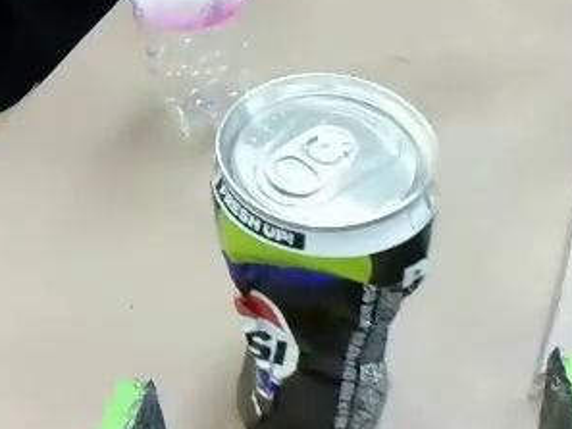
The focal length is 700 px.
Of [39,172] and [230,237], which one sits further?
[39,172]

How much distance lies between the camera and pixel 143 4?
0.922 feet

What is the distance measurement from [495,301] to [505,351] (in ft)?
0.078

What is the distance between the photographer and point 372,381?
0.206 meters

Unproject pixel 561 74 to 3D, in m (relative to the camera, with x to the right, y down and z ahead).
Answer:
(0.160, -0.080, 0.377)

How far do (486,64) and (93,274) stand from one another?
244mm

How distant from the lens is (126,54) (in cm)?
39.8

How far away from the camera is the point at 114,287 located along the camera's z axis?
29.7cm

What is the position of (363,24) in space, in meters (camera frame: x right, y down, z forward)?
(0.048, -0.114, 0.409)

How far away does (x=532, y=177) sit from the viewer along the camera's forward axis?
32.9 centimetres

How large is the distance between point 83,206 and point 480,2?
0.902 ft

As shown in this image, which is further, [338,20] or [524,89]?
[338,20]

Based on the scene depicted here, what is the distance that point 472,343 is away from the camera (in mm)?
276

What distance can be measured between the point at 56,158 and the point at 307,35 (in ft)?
0.531

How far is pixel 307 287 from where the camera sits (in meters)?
0.170

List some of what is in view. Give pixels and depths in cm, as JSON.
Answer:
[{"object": "dark can", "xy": [324, 285], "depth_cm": 16.8}]

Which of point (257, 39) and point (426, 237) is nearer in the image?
point (426, 237)

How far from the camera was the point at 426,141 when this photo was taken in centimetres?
16.8
